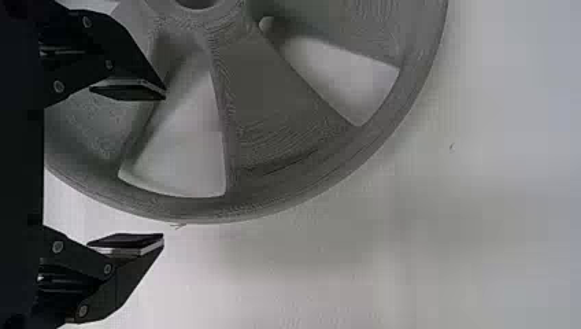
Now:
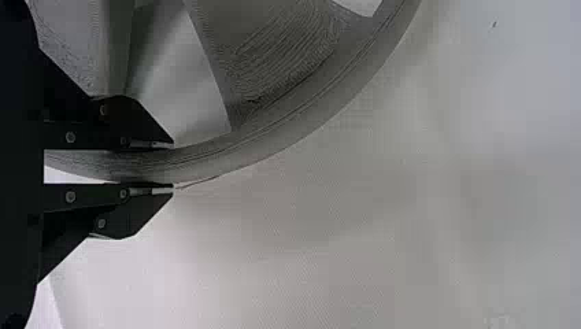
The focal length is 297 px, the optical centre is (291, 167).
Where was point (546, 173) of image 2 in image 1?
[467, 269]
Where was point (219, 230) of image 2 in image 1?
[205, 270]
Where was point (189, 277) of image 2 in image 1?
[173, 305]
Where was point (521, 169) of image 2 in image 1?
[450, 263]
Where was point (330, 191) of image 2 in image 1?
[301, 254]
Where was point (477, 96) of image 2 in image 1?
[428, 200]
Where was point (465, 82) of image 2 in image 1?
[420, 187]
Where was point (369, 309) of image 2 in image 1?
out of view
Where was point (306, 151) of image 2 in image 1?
[287, 218]
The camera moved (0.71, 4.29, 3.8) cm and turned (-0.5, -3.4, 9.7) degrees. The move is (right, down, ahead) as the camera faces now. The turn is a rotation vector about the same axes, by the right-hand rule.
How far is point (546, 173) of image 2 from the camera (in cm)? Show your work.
In image 1: (467, 269)
Lens distortion: small
With the camera's turn undone = (467, 269) rotated by (0.5, 3.4, -9.7) degrees = (506, 236)
Disparity in y = 236 − 173 = 63 px
Pixels from centre = 236 − 167 = 69 px
Depth = (focal length × move down − pixels from centre × move ahead) ÷ disparity = (297 × 4.29 − 69 × 3.8) ÷ 63 = (1274.13 − 262.2) ÷ 63 = 1011.93 ÷ 63 = 16.1 cm
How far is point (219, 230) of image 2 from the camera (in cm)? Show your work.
In image 1: (205, 270)
Lens distortion: small
With the camera's turn undone = (205, 270) rotated by (0.5, 3.4, -9.7) degrees = (242, 277)
Disparity in y = 277 − 230 = 47 px
Pixels from centre = 277 − 167 = 110 px
Depth = (focal length × move down − pixels from centre × move ahead) ÷ disparity = (297 × 4.29 − 110 × 3.8) ÷ 47 = (1274.13 − 418) ÷ 47 = 856.13 ÷ 47 = 18.2 cm
